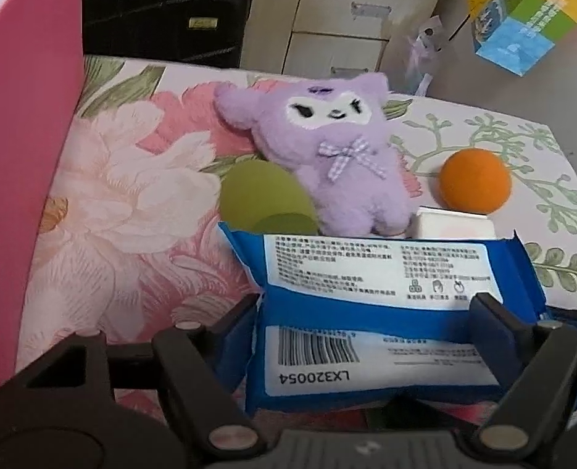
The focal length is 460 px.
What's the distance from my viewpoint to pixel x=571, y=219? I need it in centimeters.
About 28.5 cm.

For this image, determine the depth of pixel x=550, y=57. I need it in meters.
About 0.647 m.

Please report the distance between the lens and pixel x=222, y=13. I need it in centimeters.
About 68.5 cm.

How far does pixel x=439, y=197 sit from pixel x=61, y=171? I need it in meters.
About 0.218 m.

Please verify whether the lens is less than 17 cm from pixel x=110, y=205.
Nope.

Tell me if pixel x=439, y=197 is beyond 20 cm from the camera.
Yep.

